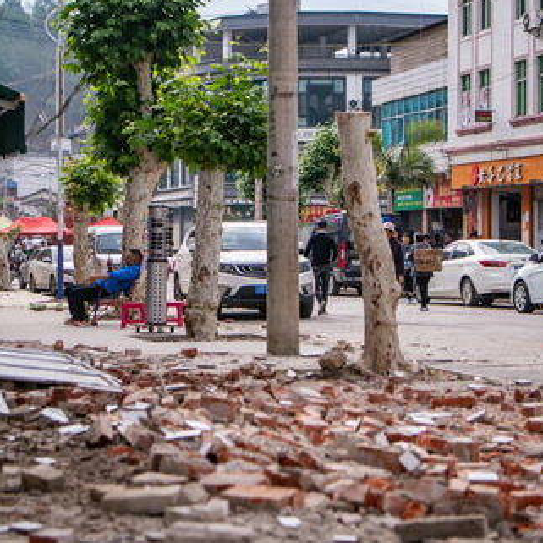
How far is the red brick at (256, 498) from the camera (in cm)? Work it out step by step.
Opposite edges: (221, 492), (300, 500)
Physical size ≈ 33.0 cm
Size in pixels = sqrt((300 - 221)^2 + (500 - 492)^2) = 79 px
Focal length ≈ 1210 px
Distance = focal length * physical size / size in pixels = 1210 * 33.0 / 79 = 505.4 cm
